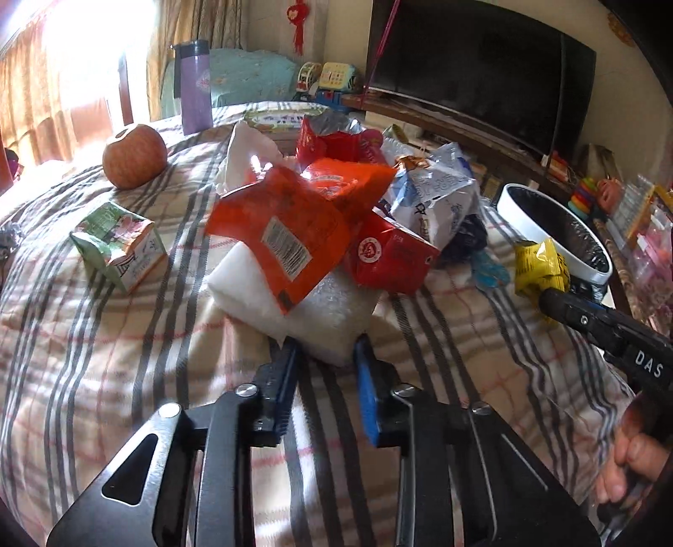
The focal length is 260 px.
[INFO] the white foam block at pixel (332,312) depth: 12.0 cm.
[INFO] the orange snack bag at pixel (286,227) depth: 10.1 cm.
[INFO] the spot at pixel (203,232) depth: 19.2 cm.
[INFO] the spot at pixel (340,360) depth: 11.6 cm.
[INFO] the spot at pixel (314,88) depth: 138.2 cm.
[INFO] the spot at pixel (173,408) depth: 6.4 cm.
